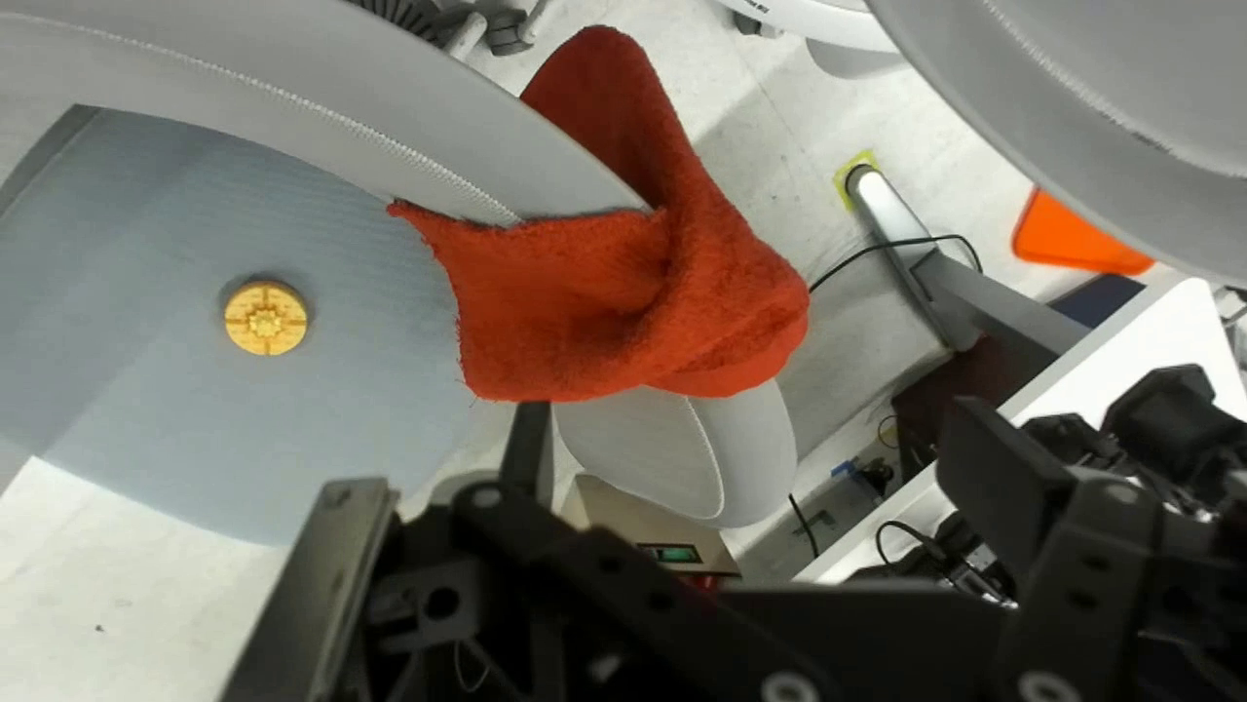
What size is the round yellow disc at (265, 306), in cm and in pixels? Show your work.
Real span ~ 7.7 cm
Endpoints: (265, 278), (265, 356)
Span in the image = 356 - 278 = 78 px
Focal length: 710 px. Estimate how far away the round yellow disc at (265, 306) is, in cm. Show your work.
Distance = focal length * real span / span in the image = 710 * 7.7 / 78 = 70.1 cm
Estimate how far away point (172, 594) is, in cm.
132.5
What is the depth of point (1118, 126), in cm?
23.8
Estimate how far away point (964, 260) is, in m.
1.406
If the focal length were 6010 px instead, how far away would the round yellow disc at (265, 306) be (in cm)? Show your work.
Distance = focal length * real span / span in the image = 6010 * 7.7 / 78 = 593.3 cm
